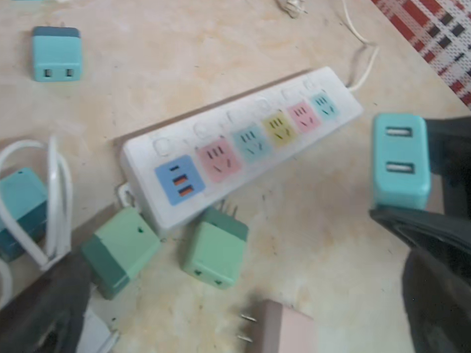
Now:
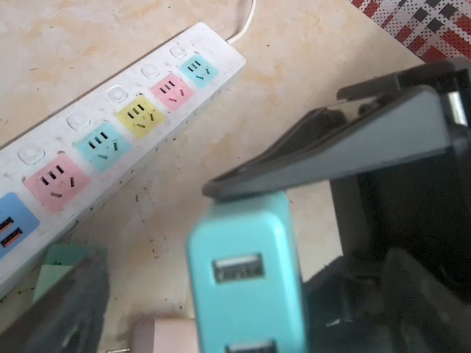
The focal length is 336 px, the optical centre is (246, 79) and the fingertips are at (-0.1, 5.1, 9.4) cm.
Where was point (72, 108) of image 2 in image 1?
[231, 105]
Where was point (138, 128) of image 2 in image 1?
[277, 138]
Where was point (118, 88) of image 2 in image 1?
[263, 100]
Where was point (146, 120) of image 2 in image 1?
[283, 133]
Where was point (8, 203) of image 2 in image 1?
[184, 162]
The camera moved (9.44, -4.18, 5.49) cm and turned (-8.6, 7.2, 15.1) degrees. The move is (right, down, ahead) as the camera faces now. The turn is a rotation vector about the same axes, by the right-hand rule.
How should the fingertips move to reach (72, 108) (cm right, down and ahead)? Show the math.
Match in image 1: (231, 105)
Lens distortion: small
Without the rotation = (231, 105) rotated by (8.6, -7.2, -15.1) degrees = (189, 64)
Shift in x = 189 − 72 = 117 px
Pixels from centre = 189 − 246 = -57 px
Depth = (focal length × move right − pixels from centre × move ahead) / shift = (336 × 9.44 − (-57) × 5.49) / 117 = (3171.84 − (-312.93)) / 117 = 3484.77 / 117 = 29.8 cm
Right of the camera ≈ -15.5 cm
Down from the camera ≈ 2.4 cm
From the fingertips = (right, down, depth) − fingertips = (-15.5, 2.4, 29.8) − (-0.1, 5.1, 9.4) = (-15.4, -2.7, 20.4) cm
Would the fingertips close on that exact spot? no
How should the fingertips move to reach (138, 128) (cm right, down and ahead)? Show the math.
Match in image 1: (277, 138)
Lens distortion: small
Without the rotation = (277, 138) rotated by (8.6, -7.2, -15.1) degrees = (242, 83)
Shift in x = 242 − 138 = 104 px
Pixels from centre = 242 − 246 = -4 px
Depth = (focal length × move right − pixels from centre × move ahead) / shift = (336 × 9.44 − (-4) × 5.49) / 104 = (3171.84 − (-21.96)) / 104 = 3193.8 / 104 = 30.7 cm
Right of the camera ≈ -9.9 cm
Down from the camera ≈ 4.2 cm
From the fingertips = (right, down, depth) − fingertips = (-9.9, 4.2, 30.7) − (-0.1, 5.1, 9.4) = (-9.8, -0.9, 21.3) cm
Would the fingertips close on that exact spot? no
